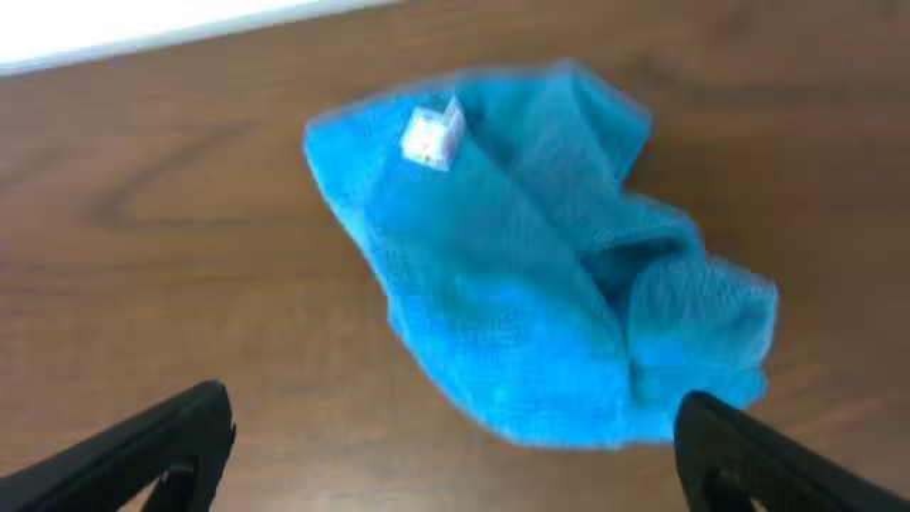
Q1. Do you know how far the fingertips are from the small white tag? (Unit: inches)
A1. 5.4

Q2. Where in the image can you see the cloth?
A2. (x=541, y=256)

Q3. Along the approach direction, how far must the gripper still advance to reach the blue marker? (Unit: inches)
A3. Not in view.

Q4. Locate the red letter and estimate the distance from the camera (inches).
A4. Not found.

